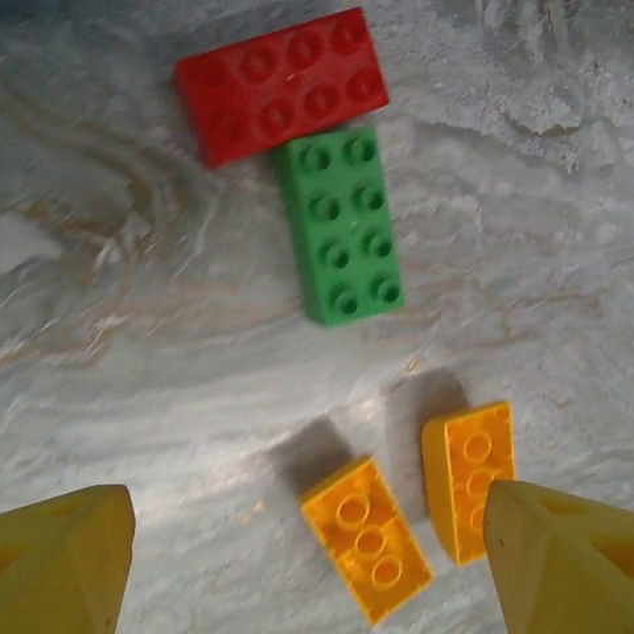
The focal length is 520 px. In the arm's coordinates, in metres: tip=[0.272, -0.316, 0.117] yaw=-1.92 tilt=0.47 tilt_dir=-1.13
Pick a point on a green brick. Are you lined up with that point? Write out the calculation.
Green brick: pixel (333, 177)
Where the gripper would land: (213, 385)
Offset right in the image: about 0.038 m
Offset up in the image: about 0.072 m
Image right, in the arm's axes = (cos(yaw), sin(yaw)) = (cos(-1.92), sin(-1.92)) = (-0.342, -0.940)
Image up, in the arm's axes = (-sin(yaw), cos(yaw)) = (0.940, -0.342)
Move = offset right * image right + offset up * image up = 0.038 * (-0.342, -0.940) + 0.072 * (0.940, -0.342) = (0.055, -0.060) m
New position = tip + move = (0.272, -0.316) + (0.055, -0.060) = (0.327, -0.376) m
Distance to move = sqrt(0.055^2 + (-0.060)^2) = 0.081 m
Lined up (within 0.02 m)? 0.081 >= 0.02, so no
